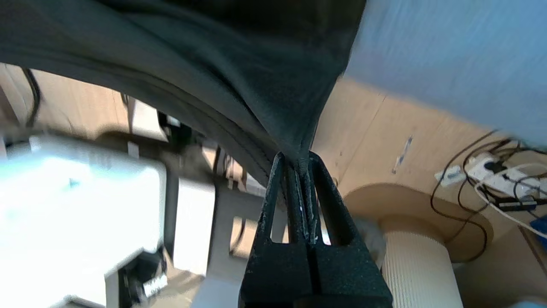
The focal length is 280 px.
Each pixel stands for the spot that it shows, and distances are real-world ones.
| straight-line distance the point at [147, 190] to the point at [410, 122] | 81.8 centimeters. |
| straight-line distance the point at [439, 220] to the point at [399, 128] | 42.7 centimeters. |
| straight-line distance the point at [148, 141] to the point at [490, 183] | 103.9 centimeters. |
